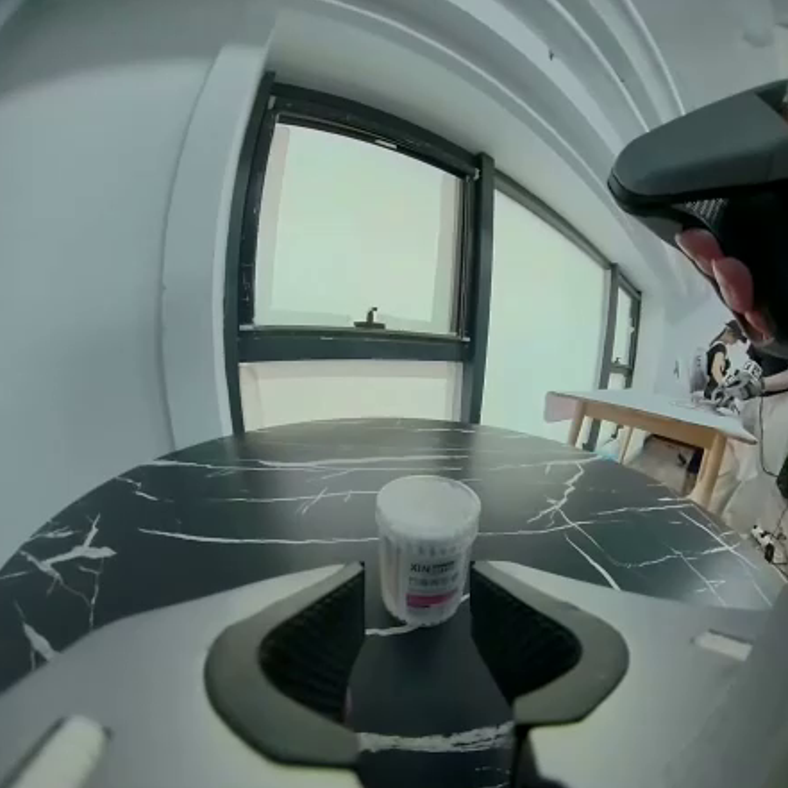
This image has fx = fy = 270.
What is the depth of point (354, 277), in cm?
83.9
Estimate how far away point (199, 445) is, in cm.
39.5
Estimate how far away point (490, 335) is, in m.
1.209
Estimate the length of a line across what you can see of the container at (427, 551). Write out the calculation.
True size ≈ 4.7 cm
Edge pixels: (379, 551), (470, 551)
Size in the image = 470 - 379 = 91 px
